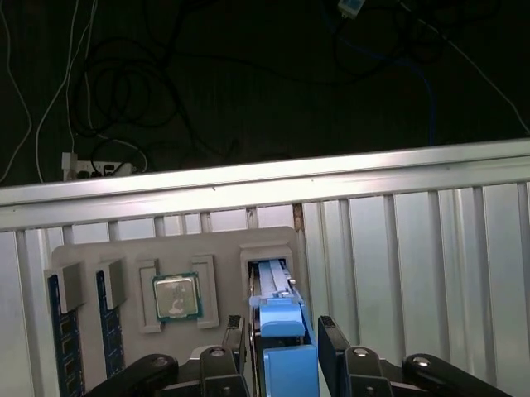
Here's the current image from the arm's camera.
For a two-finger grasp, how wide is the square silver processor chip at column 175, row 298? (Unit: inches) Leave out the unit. 1.4
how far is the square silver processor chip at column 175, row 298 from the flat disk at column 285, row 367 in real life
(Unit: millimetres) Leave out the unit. 163
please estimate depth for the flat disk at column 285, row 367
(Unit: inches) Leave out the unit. 4.8
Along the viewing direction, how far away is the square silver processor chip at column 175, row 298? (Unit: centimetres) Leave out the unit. 26.3
